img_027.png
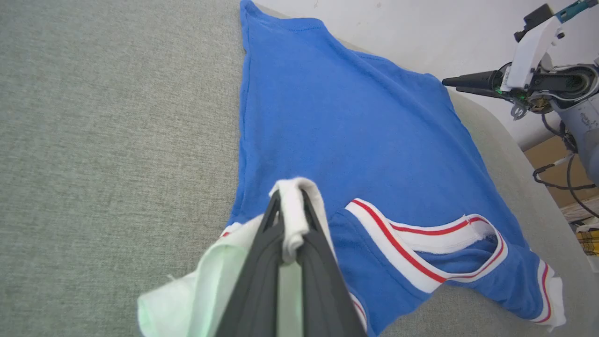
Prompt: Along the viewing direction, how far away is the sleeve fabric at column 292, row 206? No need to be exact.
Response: Relative to the camera, the sleeve fabric at column 292, row 206 sits at a depth of 8 cm.

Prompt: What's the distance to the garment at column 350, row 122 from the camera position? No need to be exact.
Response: Measured from the camera, the garment at column 350, row 122 is 24 cm away.

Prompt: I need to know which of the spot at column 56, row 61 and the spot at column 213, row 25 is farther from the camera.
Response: Out of the spot at column 56, row 61 and the spot at column 213, row 25, the one further from the camera is the spot at column 213, row 25.

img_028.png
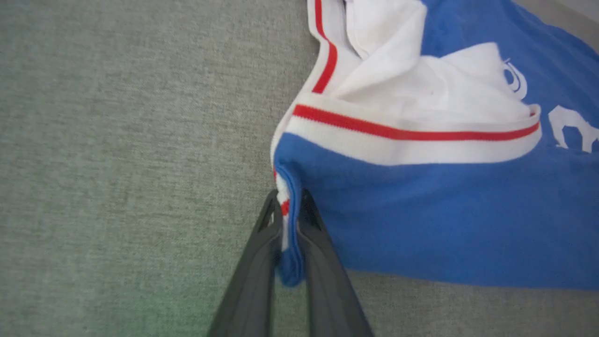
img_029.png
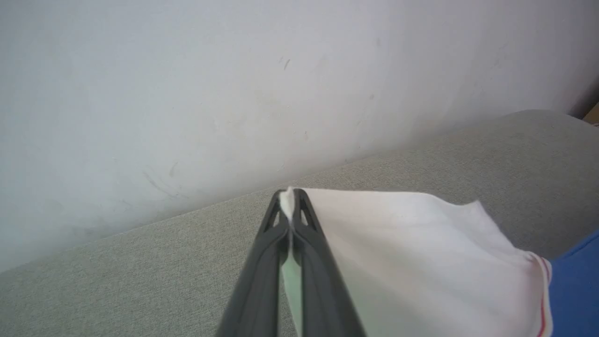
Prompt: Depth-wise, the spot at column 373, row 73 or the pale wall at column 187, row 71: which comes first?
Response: In the depth comparison of the spot at column 373, row 73 and the pale wall at column 187, row 71, the closer one is the pale wall at column 187, row 71.

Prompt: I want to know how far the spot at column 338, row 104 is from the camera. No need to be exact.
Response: The spot at column 338, row 104 appears at a camera distance of 38 cm.

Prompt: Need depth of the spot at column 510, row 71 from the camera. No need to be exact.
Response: The spot at column 510, row 71 lies at roughly 44 cm from the camera.

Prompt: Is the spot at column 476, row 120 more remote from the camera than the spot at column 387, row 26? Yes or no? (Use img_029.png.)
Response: Yes

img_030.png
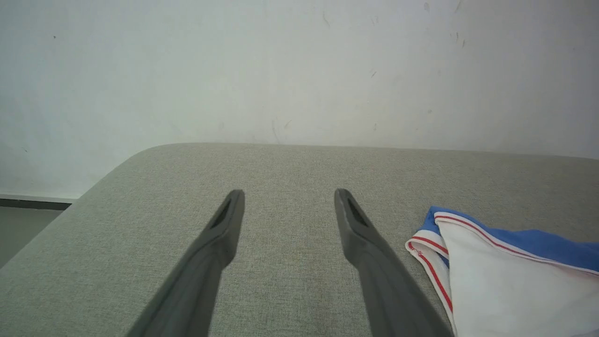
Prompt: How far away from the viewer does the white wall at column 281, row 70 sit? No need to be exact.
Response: The distance between the lens and the white wall at column 281, row 70 is 54 cm.

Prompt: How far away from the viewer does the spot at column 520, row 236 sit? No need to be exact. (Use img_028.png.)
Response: The camera sees the spot at column 520, row 236 at a depth of 13 cm.

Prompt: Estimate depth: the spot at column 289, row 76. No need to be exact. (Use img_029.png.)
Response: The spot at column 289, row 76 sits 32 cm from the camera.

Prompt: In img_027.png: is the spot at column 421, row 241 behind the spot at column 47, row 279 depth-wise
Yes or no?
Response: Yes

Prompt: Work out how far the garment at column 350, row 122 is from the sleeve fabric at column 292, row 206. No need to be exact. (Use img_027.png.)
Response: Taking depth into account, the garment at column 350, row 122 and the sleeve fabric at column 292, row 206 are 18 cm apart.

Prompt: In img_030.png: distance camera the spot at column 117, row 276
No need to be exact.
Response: The spot at column 117, row 276 has a depth from the camera of 23 cm.

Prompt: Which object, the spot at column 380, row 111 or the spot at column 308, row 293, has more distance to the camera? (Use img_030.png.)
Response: Between the spot at column 308, row 293 and the spot at column 380, row 111, the one that lies farther from the camera is the spot at column 380, row 111.

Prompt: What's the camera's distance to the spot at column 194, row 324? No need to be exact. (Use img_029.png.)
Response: From where the picture was taken, the spot at column 194, row 324 is about 19 cm away.

